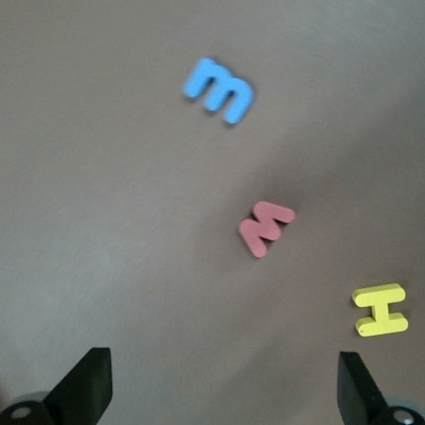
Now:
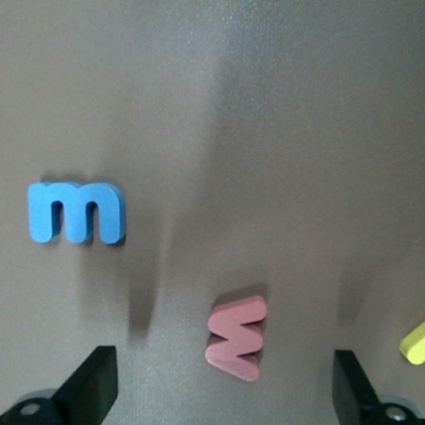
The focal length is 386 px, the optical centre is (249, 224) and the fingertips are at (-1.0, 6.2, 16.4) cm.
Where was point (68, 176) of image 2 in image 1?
[226, 66]
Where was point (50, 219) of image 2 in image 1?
[200, 85]
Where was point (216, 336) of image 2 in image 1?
[253, 217]
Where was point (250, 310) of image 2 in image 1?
[284, 212]
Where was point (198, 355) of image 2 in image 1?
[233, 222]
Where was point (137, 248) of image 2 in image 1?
[239, 136]
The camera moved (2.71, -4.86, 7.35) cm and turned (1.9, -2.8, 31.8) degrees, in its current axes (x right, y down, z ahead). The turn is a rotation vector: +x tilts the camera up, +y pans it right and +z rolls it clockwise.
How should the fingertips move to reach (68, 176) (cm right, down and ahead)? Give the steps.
Match in image 1: (226, 66)
Lens distortion: small
Corrected for the turn = (226, 66) rotated by (-1.9, 2.8, -31.8) degrees = (169, 111)
Parallax in x = 169 - 68 = 101 px
Pixels from centre = 169 - 249 = -80 px
Depth = (focal length · move right - pixels from centre · move ahead) / parallax = (386 · 2.71 - (-80) · 7.35) / 101 = (1046.06 - (-588)) / 101 = 1634.06 / 101 = 16.2 cm
Right of the camera = (x - centre x) · depth / focal length = (68 - 249) · 16.2 / 386 = -7.6 cm
Down from the camera = (y - centre y) · depth / focal length = (176 - 224) · 16.2 / 386 = -2.0 cm
Offset = (right, down, depth) - fingertips = (-7.6, -2.0, 16.2) - (-1.0, 6.2, 16.4) = (-6.6, -8.2, -0.2) cm
Is that point where the fingertips would close? no
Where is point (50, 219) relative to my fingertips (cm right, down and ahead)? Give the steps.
Match in image 1: (200, 85)
Lens distortion: small
Corrected for the turn = (200, 85) rotated by (-1.9, 2.8, -31.8) degrees = (157, 140)
Parallax in x = 157 - 50 = 107 px
Pixels from centre = 157 - 249 = -92 px
Depth = (focal length · move right - pixels from centre · move ahead) / parallax = (386 · 2.71 - (-92) · 7.35) / 107 = (1046.06 - (-676.2)) / 107 = 1722.26 / 107 = 16.1 cm
Right of the camera = (x - centre x) · depth / focal length = (50 - 249) · 16.1 / 386 = -8.3 cm
Down from the camera = (y - centre y) · depth / focal length = (219 - 224) · 16.1 / 386 = -0.2 cm
Offset = (right, down, depth) - fingertips = (-8.3, -0.2, 16.1) - (-1.0, 6.2, 16.4) = (-7.3, -6.4, -0.3) cm
Is that point where the fingertips would close? no
